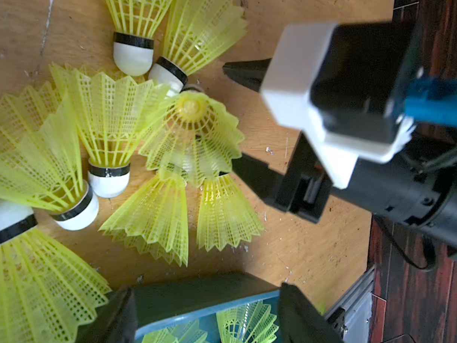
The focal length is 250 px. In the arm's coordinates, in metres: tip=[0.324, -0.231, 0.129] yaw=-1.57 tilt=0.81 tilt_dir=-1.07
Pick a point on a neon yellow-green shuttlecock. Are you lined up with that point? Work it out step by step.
Neon yellow-green shuttlecock: pixel (228, 220)
Where the gripper would land if it went straight down: (99, 221)
Gap right in the picture ~ 0.101 m
Gap up in the picture ~ -0.018 m
Picture right, in the arm's axes = (cos(yaw), sin(yaw)) = (cos(-1.57), sin(-1.57)) = (0.001, -1.000)
Picture up, in the arm's axes = (-sin(yaw), cos(yaw)) = (1.000, 0.001)
Move = gap right * picture right + gap up * picture up = 0.101 * (0.001, -1.000) + (-0.018) * (1.000, 0.001) = (-0.018, -0.101) m
Goal = tip + move = (0.324, -0.231) + (-0.018, -0.101) = (0.306, -0.332) m
Distance to move = sqrt((-0.018)**2 + (-0.101)**2) = 0.103 m
Lined up (within 0.02 m)? 0.103 >= 0.02, so no
